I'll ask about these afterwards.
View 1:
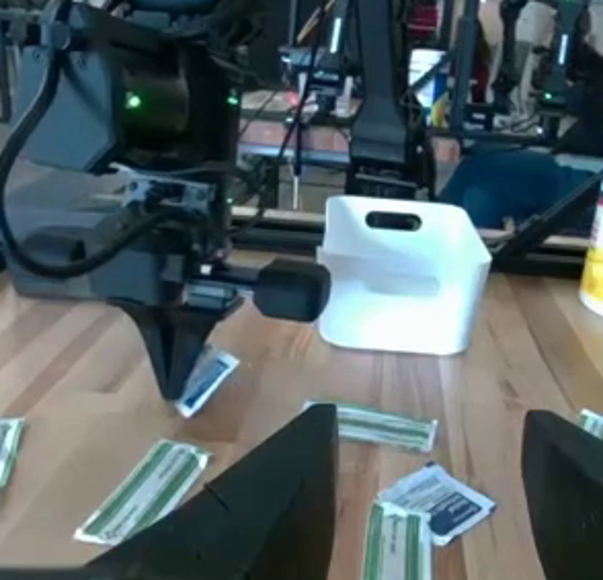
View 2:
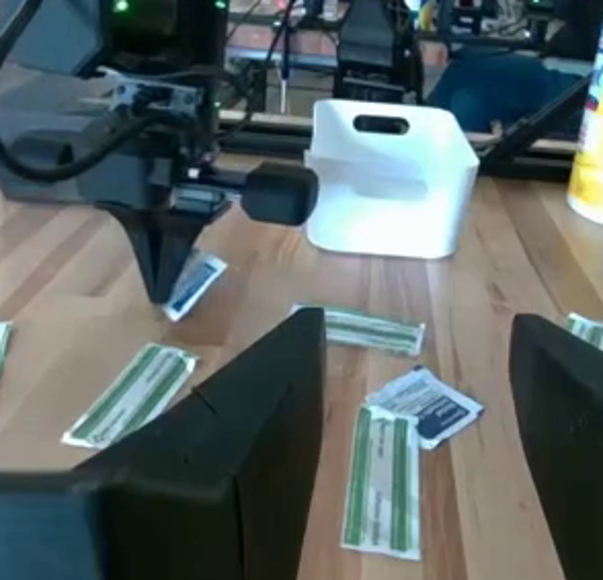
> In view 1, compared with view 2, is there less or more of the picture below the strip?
less
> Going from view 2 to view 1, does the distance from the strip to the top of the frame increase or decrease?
increase
